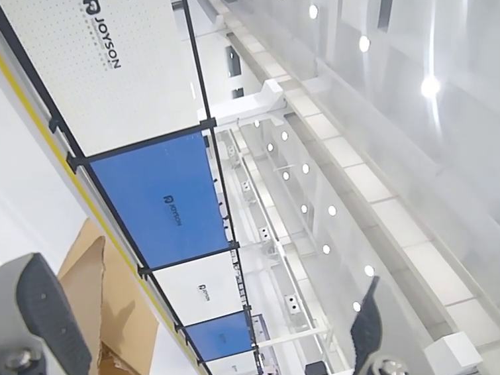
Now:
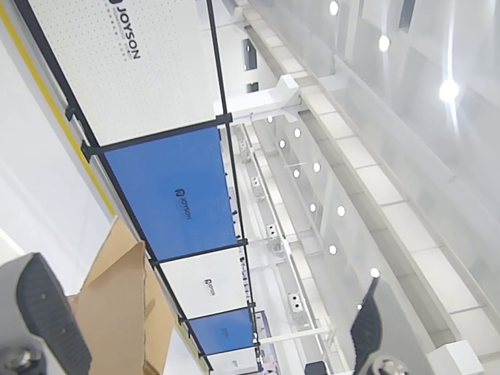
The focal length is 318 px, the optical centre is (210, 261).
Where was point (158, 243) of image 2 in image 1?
[149, 251]
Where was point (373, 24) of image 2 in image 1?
[352, 25]
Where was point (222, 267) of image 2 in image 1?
[216, 272]
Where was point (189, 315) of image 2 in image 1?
[185, 321]
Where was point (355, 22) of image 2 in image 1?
[335, 24]
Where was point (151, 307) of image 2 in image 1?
[130, 309]
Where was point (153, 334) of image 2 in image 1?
[135, 338]
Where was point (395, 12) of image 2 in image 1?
[374, 13]
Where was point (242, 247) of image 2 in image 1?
[234, 251]
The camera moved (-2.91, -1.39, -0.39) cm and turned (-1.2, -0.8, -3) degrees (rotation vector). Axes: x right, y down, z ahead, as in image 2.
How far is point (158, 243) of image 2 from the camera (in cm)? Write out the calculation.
Same point in image 1: (149, 251)
Lens distortion: small
With the camera's turn undone = (149, 251) rotated by (1.2, 0.8, 3) degrees = (154, 241)
Shift in x = 154 − 158 = -4 px, too small to triangulate
Estimated depth ≈ 322.2 cm
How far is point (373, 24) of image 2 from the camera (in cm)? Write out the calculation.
Same point in image 1: (352, 25)
Lens distortion: too large to triangulate
Estimated depth ≈ 519.4 cm
